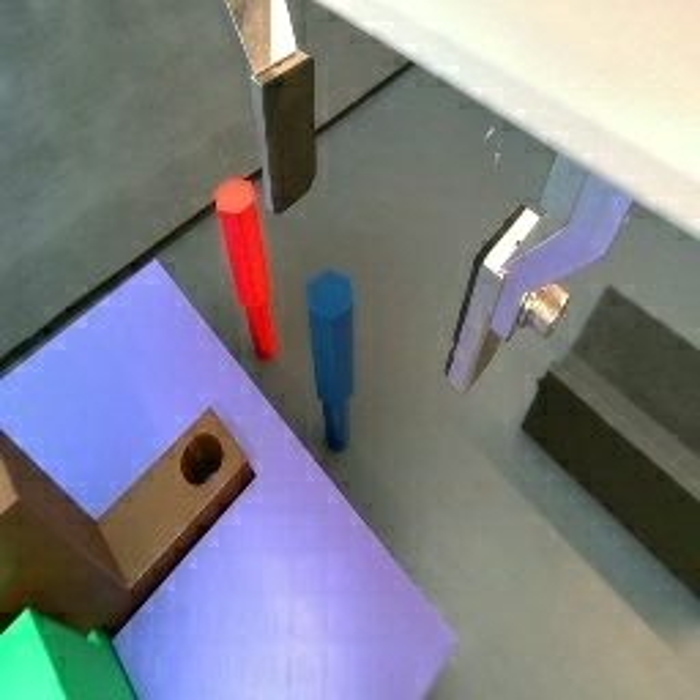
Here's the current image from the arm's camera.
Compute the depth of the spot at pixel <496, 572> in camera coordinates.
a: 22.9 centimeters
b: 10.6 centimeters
a

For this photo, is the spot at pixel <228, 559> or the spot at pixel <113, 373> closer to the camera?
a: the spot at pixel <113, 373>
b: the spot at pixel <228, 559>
b

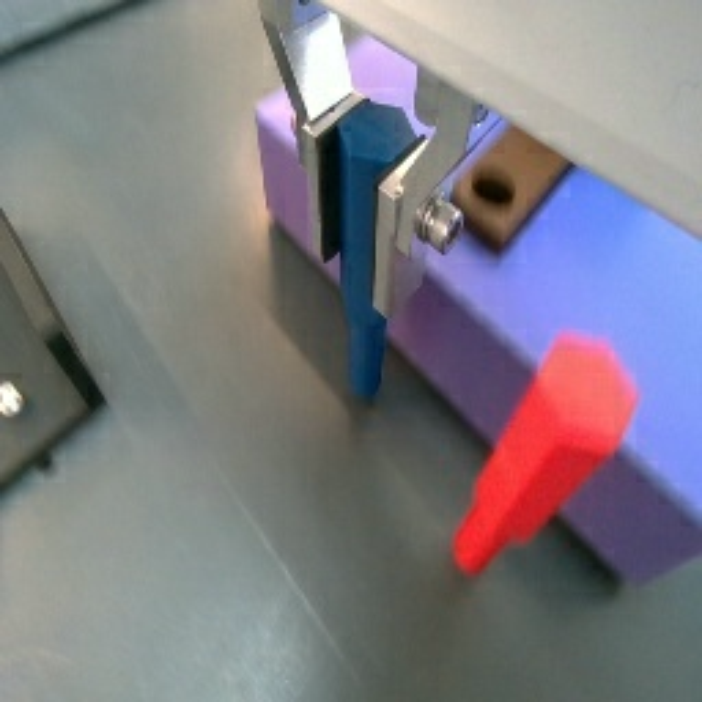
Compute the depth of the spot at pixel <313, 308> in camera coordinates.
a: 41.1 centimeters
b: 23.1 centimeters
b

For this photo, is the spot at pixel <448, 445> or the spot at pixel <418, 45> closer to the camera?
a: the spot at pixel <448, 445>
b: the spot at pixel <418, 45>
b

